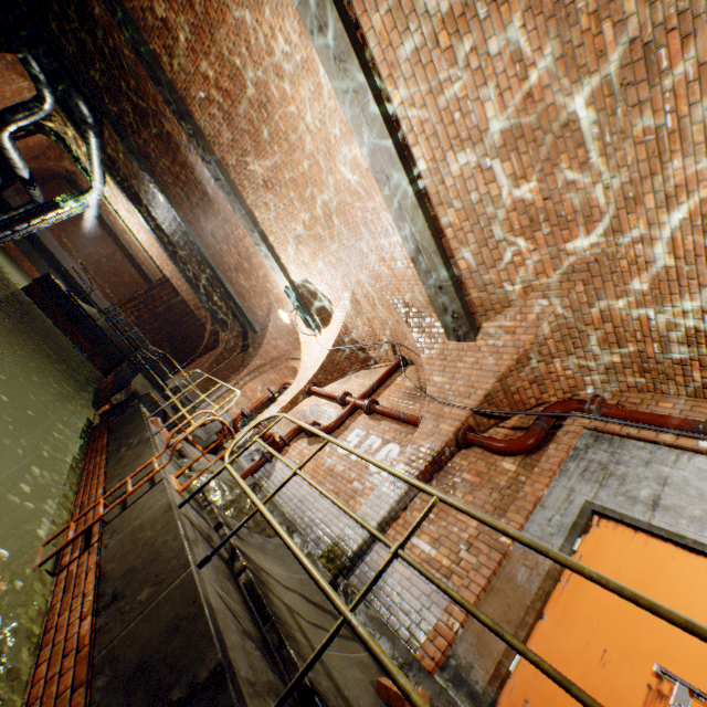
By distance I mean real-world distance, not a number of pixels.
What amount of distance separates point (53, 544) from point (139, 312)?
1904 centimetres

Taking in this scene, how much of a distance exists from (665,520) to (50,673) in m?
4.96

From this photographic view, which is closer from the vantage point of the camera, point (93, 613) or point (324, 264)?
point (93, 613)

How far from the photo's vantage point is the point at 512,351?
4961 mm

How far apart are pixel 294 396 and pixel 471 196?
21.4 ft

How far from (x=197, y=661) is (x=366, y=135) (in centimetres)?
525

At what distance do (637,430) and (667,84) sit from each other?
130 inches

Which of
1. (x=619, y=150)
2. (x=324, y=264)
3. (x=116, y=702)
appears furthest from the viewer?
(x=324, y=264)

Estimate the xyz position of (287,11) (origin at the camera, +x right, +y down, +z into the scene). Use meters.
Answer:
(-0.84, -4.39, 4.54)

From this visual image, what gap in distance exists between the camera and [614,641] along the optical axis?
2766 millimetres

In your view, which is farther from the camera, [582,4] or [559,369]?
[559,369]

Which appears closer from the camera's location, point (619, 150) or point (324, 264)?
point (619, 150)

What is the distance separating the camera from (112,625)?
2309mm

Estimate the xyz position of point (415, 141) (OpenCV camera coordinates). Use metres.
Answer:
(0.76, -2.59, 4.32)

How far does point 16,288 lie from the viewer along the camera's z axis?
22750 mm

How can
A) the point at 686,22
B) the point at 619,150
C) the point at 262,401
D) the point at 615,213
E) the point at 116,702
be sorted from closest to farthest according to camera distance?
the point at 116,702 → the point at 686,22 → the point at 619,150 → the point at 615,213 → the point at 262,401

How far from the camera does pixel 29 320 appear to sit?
15750 mm

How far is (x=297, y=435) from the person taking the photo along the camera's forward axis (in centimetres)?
797

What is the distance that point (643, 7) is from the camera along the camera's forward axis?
8.73 feet

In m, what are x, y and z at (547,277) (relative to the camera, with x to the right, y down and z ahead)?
(2.43, -0.95, 4.42)

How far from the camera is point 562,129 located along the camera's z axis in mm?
3453

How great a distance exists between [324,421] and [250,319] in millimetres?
7086

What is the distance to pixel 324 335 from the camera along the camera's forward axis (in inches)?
373
